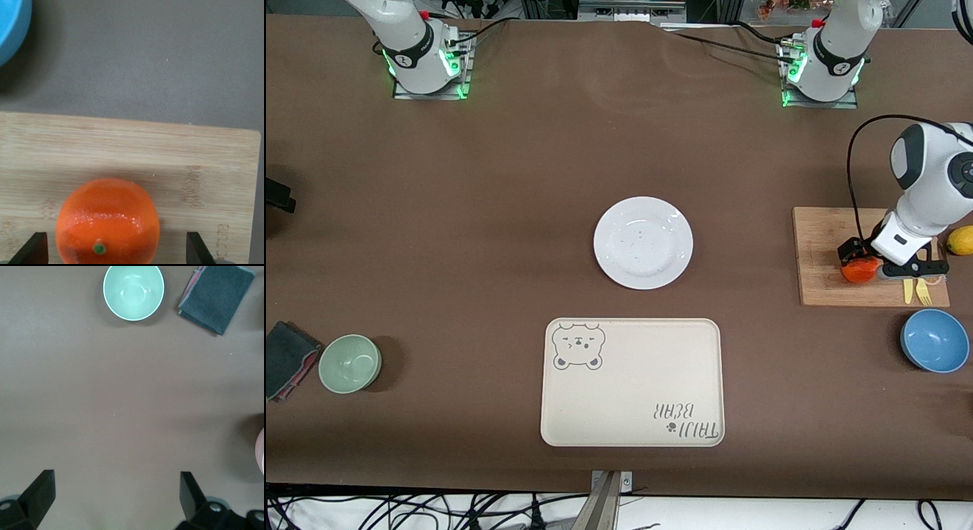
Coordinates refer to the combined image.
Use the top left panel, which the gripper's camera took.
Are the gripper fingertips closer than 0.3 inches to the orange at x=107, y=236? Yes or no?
no

